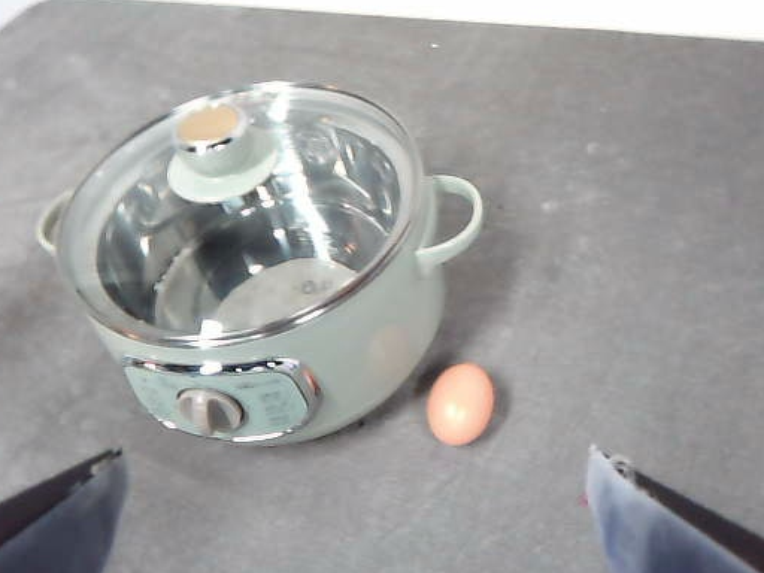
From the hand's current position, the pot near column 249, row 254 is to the left.
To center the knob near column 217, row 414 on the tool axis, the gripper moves 9.1 centimetres to the left and 11.3 centimetres down.
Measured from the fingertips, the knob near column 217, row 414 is 27.9 centimetres away.
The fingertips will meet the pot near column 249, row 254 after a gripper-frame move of 9.8 centimetres to the left, 6.1 centimetres down and 41.5 centimetres forward.
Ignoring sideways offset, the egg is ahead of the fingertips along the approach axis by 27.9 centimetres.
